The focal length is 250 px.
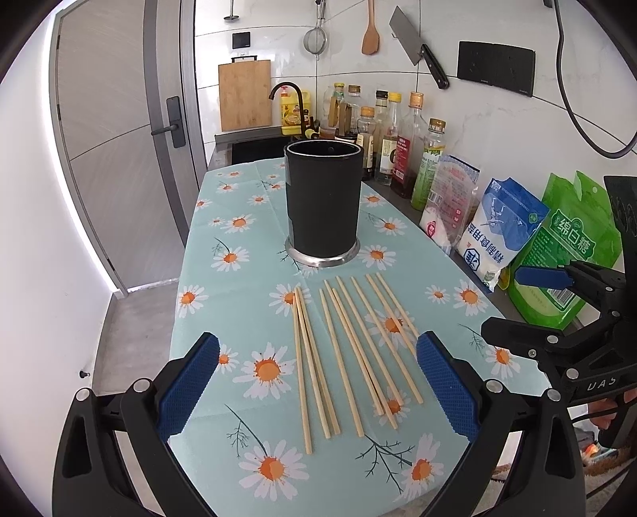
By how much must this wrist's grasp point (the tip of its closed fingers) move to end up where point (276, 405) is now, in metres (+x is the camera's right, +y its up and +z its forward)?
(-0.043, -0.101, 0.081)

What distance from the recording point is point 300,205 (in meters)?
0.319

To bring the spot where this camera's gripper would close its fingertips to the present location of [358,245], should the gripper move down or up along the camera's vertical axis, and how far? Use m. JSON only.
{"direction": "up", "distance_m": 0.069}

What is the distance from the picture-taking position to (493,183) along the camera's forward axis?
1.006ft

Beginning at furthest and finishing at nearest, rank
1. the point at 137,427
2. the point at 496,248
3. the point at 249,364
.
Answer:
the point at 496,248 → the point at 249,364 → the point at 137,427

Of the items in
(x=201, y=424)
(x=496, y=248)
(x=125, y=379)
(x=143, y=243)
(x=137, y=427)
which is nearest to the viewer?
(x=137, y=427)

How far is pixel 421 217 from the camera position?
0.490m

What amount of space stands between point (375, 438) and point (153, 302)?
1.704 m

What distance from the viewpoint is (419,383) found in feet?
0.740

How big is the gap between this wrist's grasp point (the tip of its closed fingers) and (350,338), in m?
0.151

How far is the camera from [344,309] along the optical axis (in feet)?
0.999

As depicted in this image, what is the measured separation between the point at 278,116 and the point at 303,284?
1100mm

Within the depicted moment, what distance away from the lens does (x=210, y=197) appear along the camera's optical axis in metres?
0.558

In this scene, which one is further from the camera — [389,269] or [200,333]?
[389,269]

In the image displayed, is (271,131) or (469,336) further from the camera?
(271,131)

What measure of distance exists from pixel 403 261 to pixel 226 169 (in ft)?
2.067

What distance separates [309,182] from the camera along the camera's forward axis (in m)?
0.290

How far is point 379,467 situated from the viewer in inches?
6.34

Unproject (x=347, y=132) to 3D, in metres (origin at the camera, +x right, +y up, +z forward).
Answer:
(0.078, 0.382, 0.625)

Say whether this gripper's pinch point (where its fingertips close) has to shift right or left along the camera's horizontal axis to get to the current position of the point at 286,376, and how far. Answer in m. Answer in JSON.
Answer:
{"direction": "left", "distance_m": 0.035}

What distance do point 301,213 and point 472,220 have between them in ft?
0.932

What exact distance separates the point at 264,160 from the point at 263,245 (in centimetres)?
49.2

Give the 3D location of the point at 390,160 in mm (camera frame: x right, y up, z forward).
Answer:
(175, 265, 558)

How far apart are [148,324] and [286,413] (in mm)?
1521

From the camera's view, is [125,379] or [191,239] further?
[125,379]

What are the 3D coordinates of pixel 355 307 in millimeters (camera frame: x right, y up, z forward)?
(44, -52, 303)

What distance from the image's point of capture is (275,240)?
0.414 m
